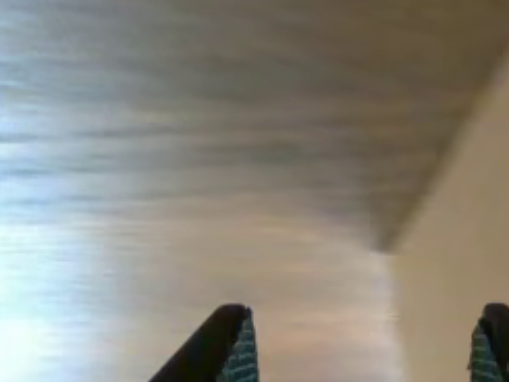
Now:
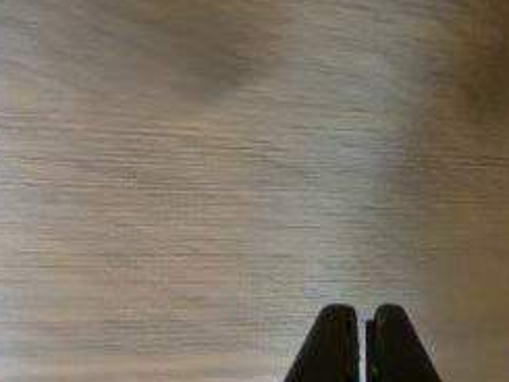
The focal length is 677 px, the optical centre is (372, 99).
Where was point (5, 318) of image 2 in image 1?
[89, 59]
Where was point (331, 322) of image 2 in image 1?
on the gripper
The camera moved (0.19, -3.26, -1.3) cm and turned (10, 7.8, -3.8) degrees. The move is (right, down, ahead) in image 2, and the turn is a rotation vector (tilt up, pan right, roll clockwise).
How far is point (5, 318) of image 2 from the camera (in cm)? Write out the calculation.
Match in image 1: (89, 59)
Lens distortion: small
With the camera's turn undone = (89, 59) rotated by (-10, -7.8, 3.8) degrees = (-28, 156)
Shift in y = 156 - 318 = -162 px
Pixels from centre = 156 - 99 = 57 px
Depth = (focal length * move down - pixels from centre * move ahead) / shift = (677 * (-3.26) - 57 * (-1.3)) / (-162) = (-2207.02 - (-74.1)) / (-162) = -2132.92 / (-162) = 13.2 cm
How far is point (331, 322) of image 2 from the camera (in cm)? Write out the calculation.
Match in image 1: it moves with the camera, so can't triangulate
Depth by eye ≈ 8.6 cm
